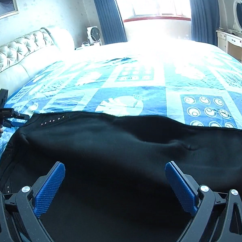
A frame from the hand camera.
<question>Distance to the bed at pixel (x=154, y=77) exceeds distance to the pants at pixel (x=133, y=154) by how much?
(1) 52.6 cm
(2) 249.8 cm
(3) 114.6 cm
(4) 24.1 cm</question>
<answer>(4)</answer>
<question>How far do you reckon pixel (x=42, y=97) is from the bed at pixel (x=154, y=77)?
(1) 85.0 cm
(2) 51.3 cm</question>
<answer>(2)</answer>
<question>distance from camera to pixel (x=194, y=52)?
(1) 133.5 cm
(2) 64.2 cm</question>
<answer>(2)</answer>
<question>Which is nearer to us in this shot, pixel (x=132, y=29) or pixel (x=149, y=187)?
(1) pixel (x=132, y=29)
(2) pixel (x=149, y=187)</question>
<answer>(2)</answer>
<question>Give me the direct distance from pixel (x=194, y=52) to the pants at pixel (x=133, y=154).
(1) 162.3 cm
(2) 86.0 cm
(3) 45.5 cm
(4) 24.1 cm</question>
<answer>(2)</answer>
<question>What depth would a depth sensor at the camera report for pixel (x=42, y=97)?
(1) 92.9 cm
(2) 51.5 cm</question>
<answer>(2)</answer>
